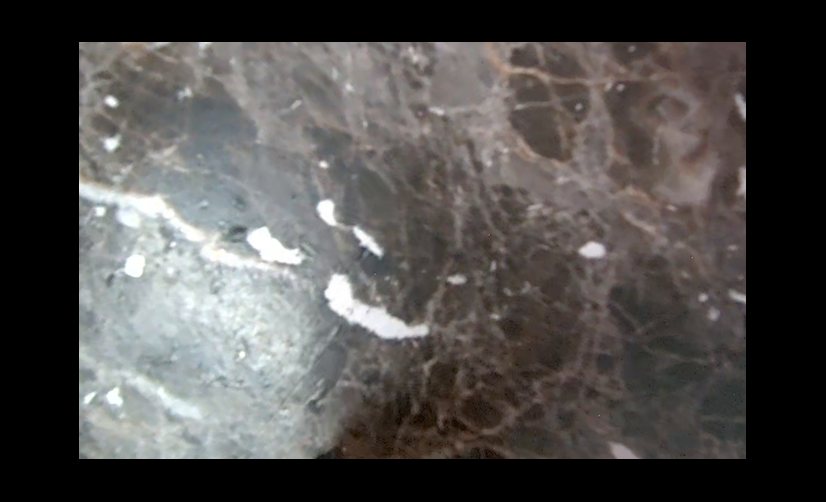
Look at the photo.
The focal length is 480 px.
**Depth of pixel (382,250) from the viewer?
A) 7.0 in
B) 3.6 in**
B)

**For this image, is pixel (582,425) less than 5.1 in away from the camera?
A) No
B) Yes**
B)

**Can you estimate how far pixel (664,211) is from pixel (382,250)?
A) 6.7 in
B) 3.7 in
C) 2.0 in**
C)

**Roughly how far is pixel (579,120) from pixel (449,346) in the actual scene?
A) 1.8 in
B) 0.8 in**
A)

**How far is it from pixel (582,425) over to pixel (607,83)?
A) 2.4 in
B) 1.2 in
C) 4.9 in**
A)

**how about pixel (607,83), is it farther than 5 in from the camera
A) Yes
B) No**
B)

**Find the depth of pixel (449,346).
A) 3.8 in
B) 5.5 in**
A)

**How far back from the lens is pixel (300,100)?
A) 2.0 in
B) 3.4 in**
B)

